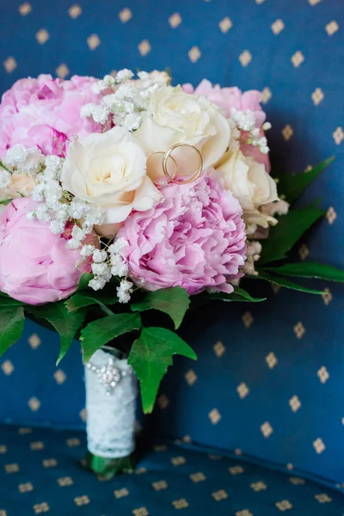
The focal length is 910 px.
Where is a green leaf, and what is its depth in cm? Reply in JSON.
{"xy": [155, 359], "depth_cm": 69.9}
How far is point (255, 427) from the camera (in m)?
0.896
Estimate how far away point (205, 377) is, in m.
0.918
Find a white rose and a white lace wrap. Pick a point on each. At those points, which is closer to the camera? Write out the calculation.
White rose: pixel (109, 175), depth ~ 72.4 cm
White lace wrap: pixel (110, 409), depth ~ 84.6 cm
Depths: 72.4 < 84.6
Answer: white rose
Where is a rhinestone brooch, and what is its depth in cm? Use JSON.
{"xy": [108, 375], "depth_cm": 83.3}
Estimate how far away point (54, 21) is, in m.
0.959
